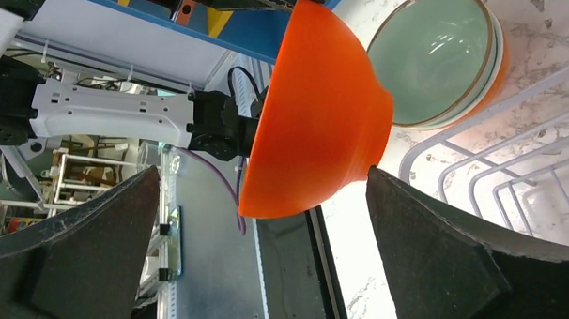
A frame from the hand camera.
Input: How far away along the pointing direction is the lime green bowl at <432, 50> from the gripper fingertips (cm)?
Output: 18.9 centimetres
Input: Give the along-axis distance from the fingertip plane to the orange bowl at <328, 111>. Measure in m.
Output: 0.015 metres
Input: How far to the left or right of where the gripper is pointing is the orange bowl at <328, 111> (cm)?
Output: 2.5 centimetres to the right
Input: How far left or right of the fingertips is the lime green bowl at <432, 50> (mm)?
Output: 155 millimetres to the right
